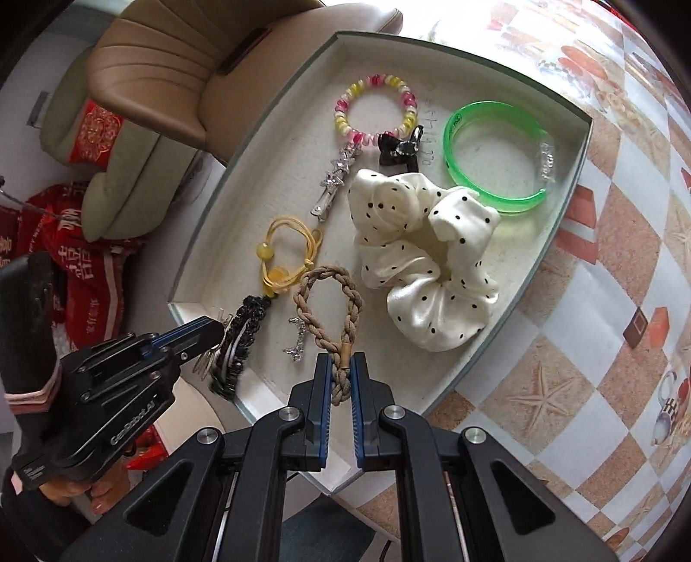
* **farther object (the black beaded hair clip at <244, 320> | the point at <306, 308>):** The black beaded hair clip at <244, 320>
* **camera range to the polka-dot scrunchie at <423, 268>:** 4.9 in
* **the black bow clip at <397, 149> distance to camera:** 5.5 in
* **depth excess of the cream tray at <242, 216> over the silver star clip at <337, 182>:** 1.6 in
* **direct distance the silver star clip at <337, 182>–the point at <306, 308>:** 3.5 in
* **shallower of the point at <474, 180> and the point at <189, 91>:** The point at <474, 180>
